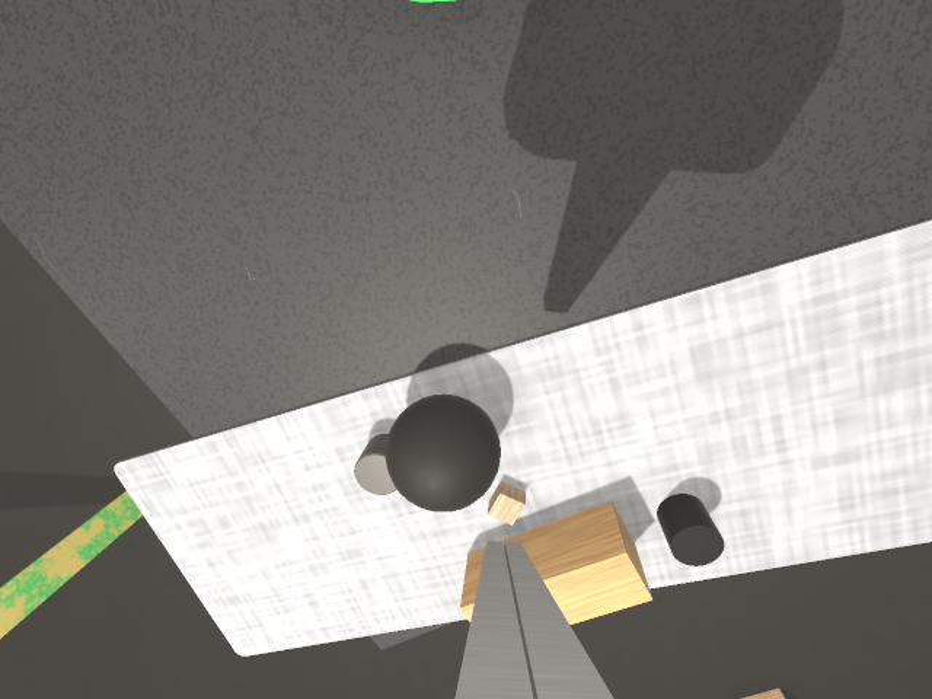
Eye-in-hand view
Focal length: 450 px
In the wrist camera image, the vertical offset of the block at column 577, row 564 from the gripper's pointing line is 0.057 m down.
Along the tool axis, the block at column 577, row 564 sits beyond the tool tip by 0.096 m.
The lateral move that lines the hand up with the block at column 507, row 503 is 0.012 m right.
The end effector reaches the ball at column 443, row 453 with its fingertips after moving 0.026 m left, 0.020 m up and 0.062 m forward.
